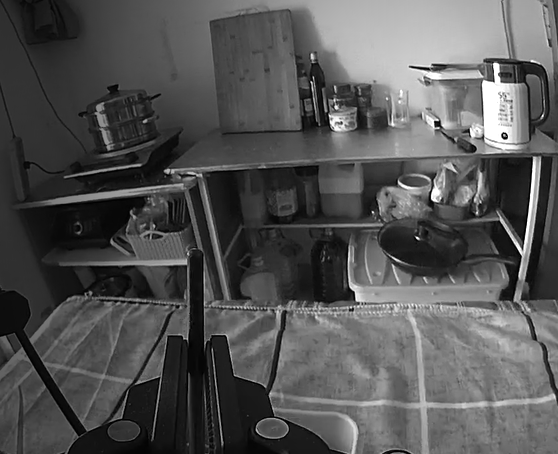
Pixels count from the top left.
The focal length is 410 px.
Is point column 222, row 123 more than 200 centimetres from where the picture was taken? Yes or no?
no
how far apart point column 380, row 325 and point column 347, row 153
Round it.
~71 centimetres
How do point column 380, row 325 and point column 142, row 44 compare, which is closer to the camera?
point column 380, row 325
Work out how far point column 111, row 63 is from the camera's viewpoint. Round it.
~149 centimetres
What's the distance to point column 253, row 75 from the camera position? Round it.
~140 centimetres
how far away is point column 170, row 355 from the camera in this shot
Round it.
~10 centimetres
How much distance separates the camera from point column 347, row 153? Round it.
~112 centimetres
